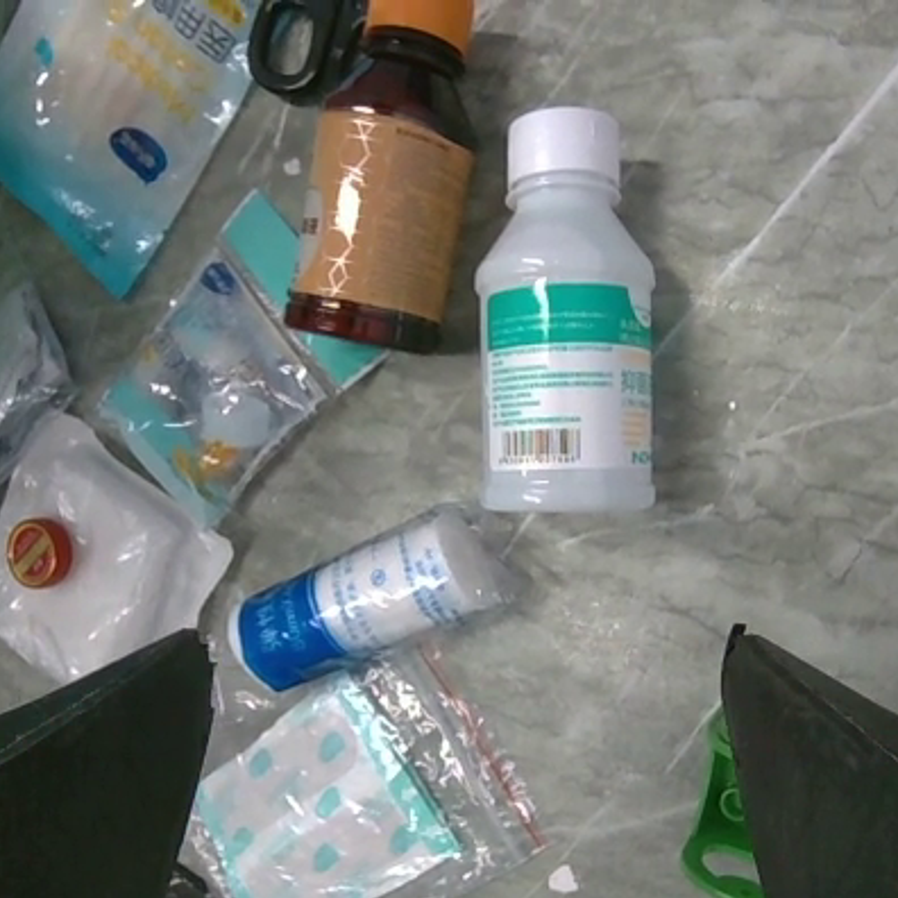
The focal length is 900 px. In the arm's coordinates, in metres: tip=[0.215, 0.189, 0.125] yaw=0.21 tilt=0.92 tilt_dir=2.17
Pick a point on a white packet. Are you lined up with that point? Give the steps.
White packet: pixel (146, 572)
Where the gripper would land if lowered straight down: (666, 587)
Error right in the image ≈ -0.178 m
Error up in the image ≈ -0.001 m
Image right, in the arm's axes = (cos(yaw), sin(yaw)) = (cos(0.21), sin(0.21)) = (0.978, 0.208)
Image up, in the arm's axes = (-sin(yaw), cos(yaw)) = (-0.208, 0.978)
Move = error right × image right + error up × image up = -0.178 × (0.978, 0.208) + (-0.001) × (-0.208, 0.978) = (-0.174, -0.038) m
New position = tip + move = (0.215, 0.189) + (-0.174, -0.038) = (0.041, 0.151) m
Distance to move = √((-0.174)² + (-0.038)²) = 0.178 m
Lined up (within 0.02 m)? 0.178 ≥ 0.02, so no
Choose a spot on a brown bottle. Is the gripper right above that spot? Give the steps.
Brown bottle: pixel (397, 137)
Where the gripper would land if lowered straight down: (666, 587)
Error right in the image ≈ -0.059 m
Error up in the image ≈ 0.119 m
Image right, in the arm's axes = (cos(yaw), sin(yaw)) = (cos(0.21), sin(0.21)) = (0.978, 0.208)
Image up, in the arm's axes = (-sin(yaw), cos(yaw)) = (-0.208, 0.978)
Move = error right × image right + error up × image up = -0.059 × (0.978, 0.208) + 0.119 × (-0.208, 0.978) = (-0.082, 0.104) m
New position = tip + move = (0.215, 0.189) + (-0.082, 0.104) = (0.133, 0.293) m
Distance to move = √((-0.082)² + 0.104²) = 0.132 m
Lined up (within 0.02 m)? 0.132 ≥ 0.02, so no
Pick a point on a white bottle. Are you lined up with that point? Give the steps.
White bottle: pixel (563, 282)
Where the gripper would land if lowered straight down: (666, 587)
Error right in the image ≈ -0.011 m
Error up in the image ≈ 0.076 m
Image right, in the arm's axes = (cos(yaw), sin(yaw)) = (cos(0.21), sin(0.21)) = (0.978, 0.208)
Image up, in the arm's axes = (-sin(yaw), cos(yaw)) = (-0.208, 0.978)
Move = error right × image right + error up × image up = -0.011 × (0.978, 0.208) + 0.076 × (-0.208, 0.978) = (-0.027, 0.072) m
New position = tip + move = (0.215, 0.189) + (-0.027, 0.072) = (0.188, 0.261) m
Distance to move = √((-0.027)² + 0.072²) = 0.077 m
Lined up (within 0.02 m)? 0.077 ≥ 0.02, so no
